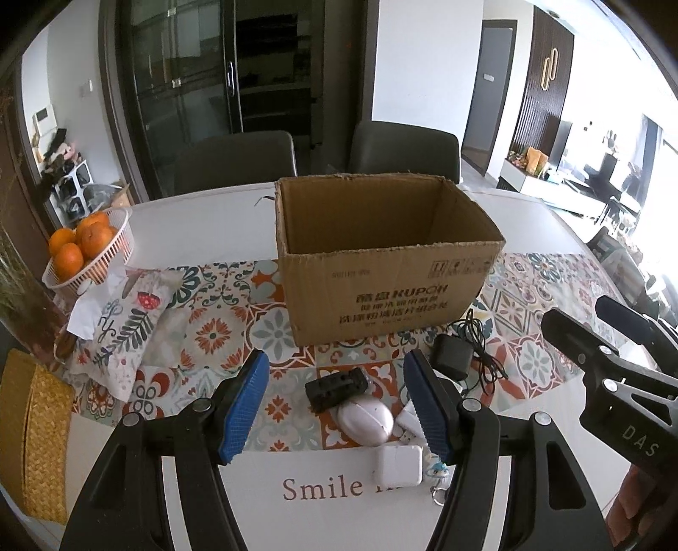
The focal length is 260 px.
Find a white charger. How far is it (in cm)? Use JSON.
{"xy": [401, 464], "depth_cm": 20.1}
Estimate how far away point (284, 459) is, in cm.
22.6
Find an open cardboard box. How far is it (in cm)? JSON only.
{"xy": [382, 271], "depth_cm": 22.5}
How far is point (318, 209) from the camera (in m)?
0.326
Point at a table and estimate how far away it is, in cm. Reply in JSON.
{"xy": [204, 220], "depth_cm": 49.7}
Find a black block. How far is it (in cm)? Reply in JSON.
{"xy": [337, 388], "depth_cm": 25.2}
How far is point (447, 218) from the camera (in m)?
0.334
